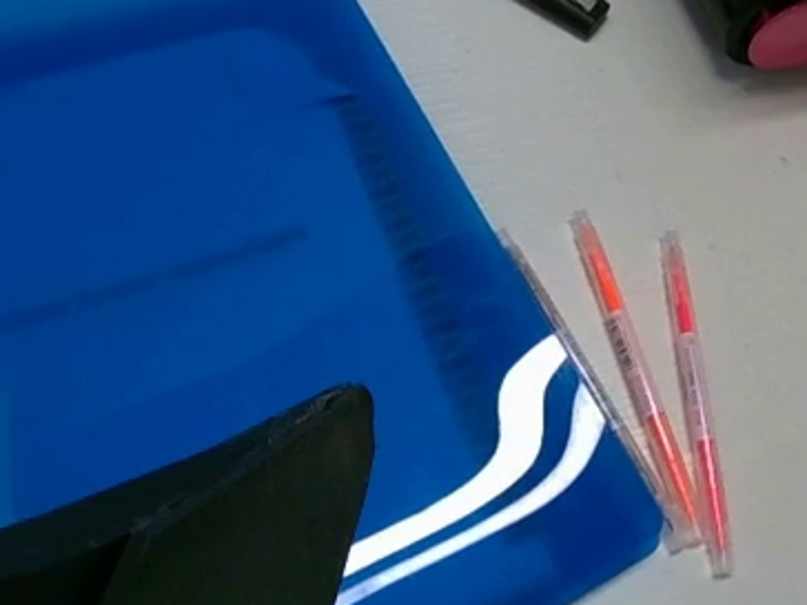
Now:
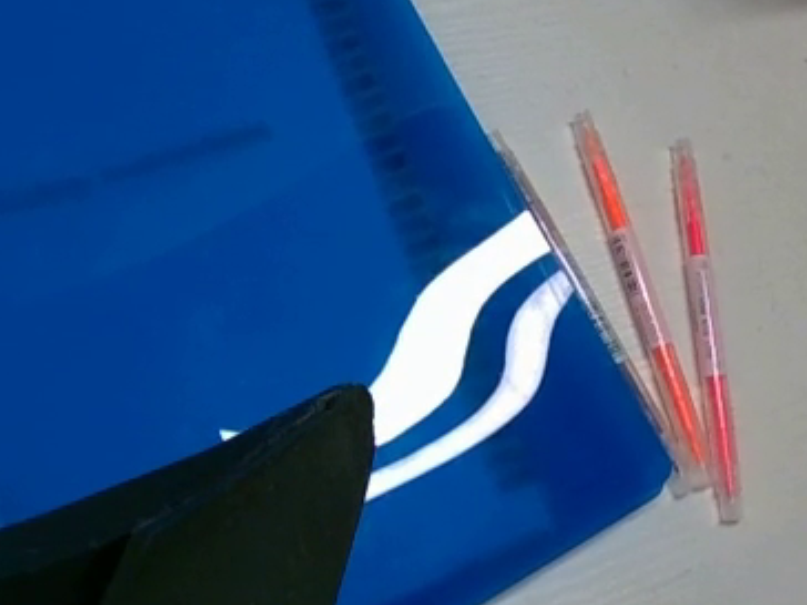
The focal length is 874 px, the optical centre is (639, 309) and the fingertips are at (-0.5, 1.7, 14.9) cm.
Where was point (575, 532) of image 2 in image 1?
[577, 586]
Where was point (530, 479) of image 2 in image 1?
[537, 537]
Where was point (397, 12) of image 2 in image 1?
[417, 131]
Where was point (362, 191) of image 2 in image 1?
[386, 289]
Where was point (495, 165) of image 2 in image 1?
[504, 260]
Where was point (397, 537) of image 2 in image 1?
[416, 594]
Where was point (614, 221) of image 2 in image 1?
[610, 305]
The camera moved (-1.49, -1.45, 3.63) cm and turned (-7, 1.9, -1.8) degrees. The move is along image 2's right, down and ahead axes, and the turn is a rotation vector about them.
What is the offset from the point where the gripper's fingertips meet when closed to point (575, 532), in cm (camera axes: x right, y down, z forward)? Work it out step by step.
Same point in image 1: (577, 586)
Lens distortion: small
Corrected for the turn = (577, 586) rotated by (7, -1.9, 1.8) degrees = (543, 471)
Parallax in y = 471 − 532 = -61 px
Pixels from centre = 471 − 309 = 162 px
Depth = (focal length × move down − pixels from centre × move ahead) ÷ parallax = (874 × (-1.45) − 162 × 3.63) ÷ (-61) = (-1267.3 − 588.06) ÷ (-61) = -1855.36 ÷ (-61) = 30.4 cm
Right of the camera = (x − centre x) × depth ÷ focal length = (575 − 639) × 30.4 ÷ 874 = -2.2 cm
Down from the camera = (y − centre y) × depth ÷ focal length = (532 − 309) × 30.4 ÷ 874 = 7.8 cm
Offset = (right, down, depth) − fingertips = (-2.2, 7.8, 30.4) − (-0.5, 1.7, 14.9) = (-1.7, 6.1, 15.5) cm
If I closed now, would that point be between the fingertips? no
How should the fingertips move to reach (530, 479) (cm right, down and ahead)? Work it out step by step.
Same point in image 1: (537, 537)
Lens distortion: small
Corrected for the turn = (537, 537) rotated by (7, -1.9, 1.8) degrees = (505, 423)
Parallax in y = 423 − 479 = -56 px
Pixels from centre = 423 − 309 = 114 px
Depth = (focal length × move down − pixels from centre × move ahead) ÷ parallax = (874 × (-1.45) − 114 × 3.63) ÷ (-56) = (-1267.3 − 413.82) ÷ (-56) = -1681.12 ÷ (-56) = 30.0 cm
Right of the camera = (x − centre x) × depth ÷ focal length = (530 − 639) × 30.0 ÷ 874 = -3.7 cm
Down from the camera = (y − centre y) × depth ÷ focal length = (479 − 309) × 30.0 ÷ 874 = 5.8 cm
Offset = (right, down, depth) − fingertips = (-3.7, 5.8, 30.0) − (-0.5, 1.7, 14.9) = (-3.2, 4.1, 15.1) cm
If I closed now, would that point be between the fingertips? no
